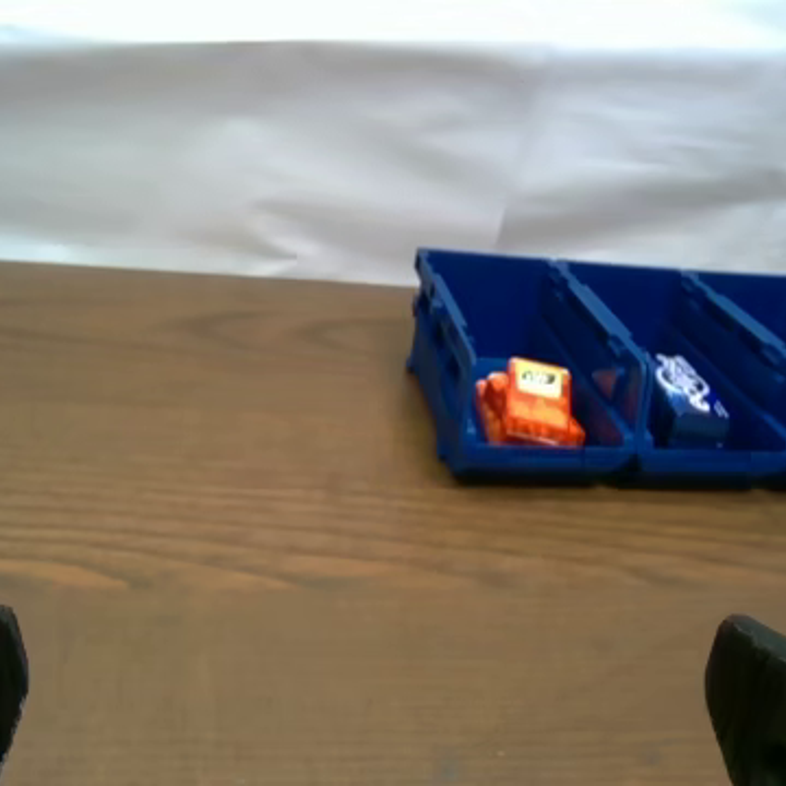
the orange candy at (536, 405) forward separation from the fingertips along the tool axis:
286 millimetres
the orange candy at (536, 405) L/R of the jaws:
Right
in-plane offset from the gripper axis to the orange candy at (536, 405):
84 millimetres right; 108 millimetres down
